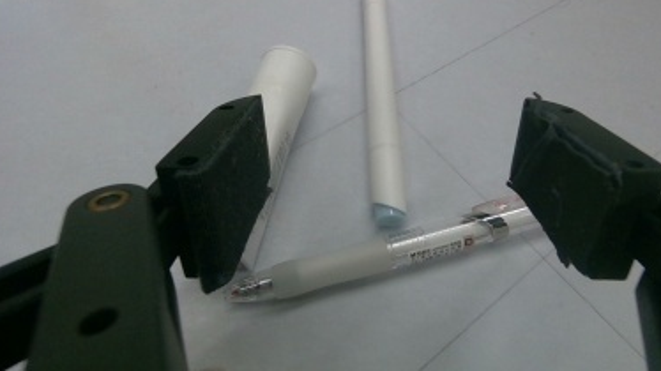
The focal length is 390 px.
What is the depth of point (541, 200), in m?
0.093
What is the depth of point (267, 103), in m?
0.146
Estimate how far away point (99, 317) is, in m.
0.053
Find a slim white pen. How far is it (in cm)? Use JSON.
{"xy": [499, 216], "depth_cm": 13.5}
